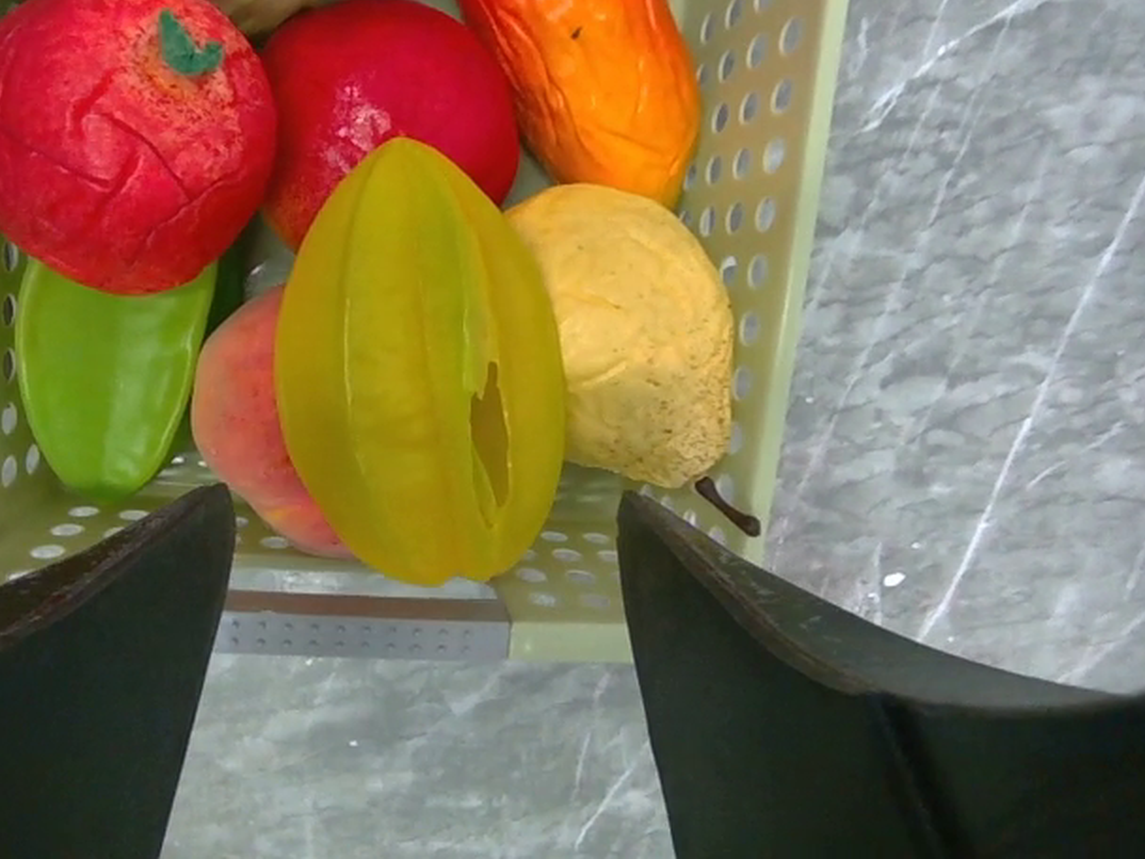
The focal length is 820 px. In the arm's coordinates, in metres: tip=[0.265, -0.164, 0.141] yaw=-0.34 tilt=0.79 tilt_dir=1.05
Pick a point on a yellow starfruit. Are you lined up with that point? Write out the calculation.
Yellow starfruit: at (415, 360)
Where the gripper would land if lowered vertically: (415, 493)
Offset right in the image: about -0.001 m
Offset up in the image: about 0.026 m
Image right, in the arm's axes = (cos(yaw), sin(yaw)) = (cos(-0.34), sin(-0.34)) = (0.943, -0.333)
Image up, in the arm's axes = (-sin(yaw), cos(yaw)) = (0.333, 0.943)
Move = offset right * image right + offset up * image up = -0.001 * (0.943, -0.333) + 0.026 * (0.333, 0.943) = (0.008, 0.025) m
Target = tip + move = (0.265, -0.164) + (0.008, 0.025) = (0.273, -0.139) m
Length of the move = sqrt(0.008^2 + 0.025^2) = 0.026 m
Lined up (within 0.02 m)? 0.026 >= 0.02, so no
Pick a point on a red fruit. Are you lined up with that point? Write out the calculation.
Red fruit: at (113, 134)
Where the gripper would land if lowered vertically: (415, 493)
Offset right in the image: about -0.057 m
Offset up in the image: about 0.068 m
Image right, in the arm's axes = (cos(yaw), sin(yaw)) = (cos(-0.34), sin(-0.34)) = (0.943, -0.333)
Image up, in the arm's axes = (-sin(yaw), cos(yaw)) = (0.333, 0.943)
Move = offset right * image right + offset up * image up = -0.057 * (0.943, -0.333) + 0.068 * (0.333, 0.943) = (-0.031, 0.083) m
Target = tip + move = (0.265, -0.164) + (-0.031, 0.083) = (0.234, -0.081) m
Length of the move = sqrt((-0.031)^2 + 0.083^2) = 0.089 m
Lined up (within 0.02 m)? 0.089 >= 0.02, so no
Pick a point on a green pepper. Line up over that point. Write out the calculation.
Green pepper: at (104, 379)
Where the gripper would land if lowered vertically: (415, 493)
Offset right in the image: about -0.074 m
Offset up in the image: about 0.017 m
Image right, in the arm's axes = (cos(yaw), sin(yaw)) = (cos(-0.34), sin(-0.34)) = (0.943, -0.333)
Image up, in the arm's axes = (-sin(yaw), cos(yaw)) = (0.333, 0.943)
Move = offset right * image right + offset up * image up = -0.074 * (0.943, -0.333) + 0.017 * (0.333, 0.943) = (-0.064, 0.041) m
Target = tip + move = (0.265, -0.164) + (-0.064, 0.041) = (0.201, -0.123) m
Length of the move = sqrt((-0.064)^2 + 0.041^2) = 0.076 m
Lined up already (within 0.02 m)? 0.076 >= 0.02, so no
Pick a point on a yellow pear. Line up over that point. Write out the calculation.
Yellow pear: at (641, 332)
Where the gripper would land if lowered vertically: (415, 493)
Offset right in the image: about 0.058 m
Offset up in the image: about 0.031 m
Image right, in the arm's axes = (cos(yaw), sin(yaw)) = (cos(-0.34), sin(-0.34)) = (0.943, -0.333)
Image up, in the arm's axes = (-sin(yaw), cos(yaw)) = (0.333, 0.943)
Move = offset right * image right + offset up * image up = 0.058 * (0.943, -0.333) + 0.031 * (0.333, 0.943) = (0.065, 0.010) m
Target = tip + move = (0.265, -0.164) + (0.065, 0.010) = (0.330, -0.154) m
Length of the move = sqrt(0.065^2 + 0.010^2) = 0.066 m
Lined up already (within 0.02 m)? 0.066 >= 0.02, so no
